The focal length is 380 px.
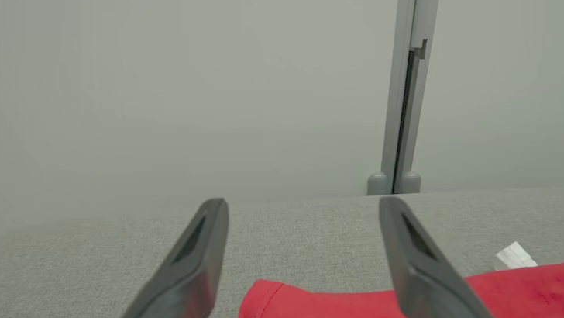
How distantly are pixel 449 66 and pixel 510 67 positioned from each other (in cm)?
12.2

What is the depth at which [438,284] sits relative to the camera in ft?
0.24

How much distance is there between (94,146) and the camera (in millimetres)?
741

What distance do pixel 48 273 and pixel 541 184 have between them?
0.92 metres

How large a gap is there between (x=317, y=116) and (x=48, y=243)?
48.2cm

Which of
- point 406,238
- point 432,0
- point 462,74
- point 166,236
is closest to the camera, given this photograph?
point 406,238

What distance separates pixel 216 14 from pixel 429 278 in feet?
2.13

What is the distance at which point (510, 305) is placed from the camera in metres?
0.22

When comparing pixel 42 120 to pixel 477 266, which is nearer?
pixel 477 266

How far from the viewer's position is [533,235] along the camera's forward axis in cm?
35.5

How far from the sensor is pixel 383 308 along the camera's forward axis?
23.9 cm

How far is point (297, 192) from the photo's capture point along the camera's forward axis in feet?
2.62

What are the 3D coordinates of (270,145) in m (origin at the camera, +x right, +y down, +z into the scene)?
(-0.021, -0.026, 0.754)

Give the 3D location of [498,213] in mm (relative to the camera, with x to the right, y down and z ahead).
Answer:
(242, 61, 403)

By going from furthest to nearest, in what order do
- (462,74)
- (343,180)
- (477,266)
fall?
(343,180)
(462,74)
(477,266)

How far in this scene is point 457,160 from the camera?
0.78 metres

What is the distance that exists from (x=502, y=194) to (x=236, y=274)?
0.35m

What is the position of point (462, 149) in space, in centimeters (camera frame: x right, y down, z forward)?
(38.0, -2.1, 77.0)

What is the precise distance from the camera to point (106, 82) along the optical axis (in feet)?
2.28

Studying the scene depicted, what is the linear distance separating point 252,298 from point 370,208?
8.83 inches

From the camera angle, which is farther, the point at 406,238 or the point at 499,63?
the point at 499,63

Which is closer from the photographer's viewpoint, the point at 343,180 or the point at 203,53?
the point at 203,53

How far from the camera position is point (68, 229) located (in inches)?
17.07
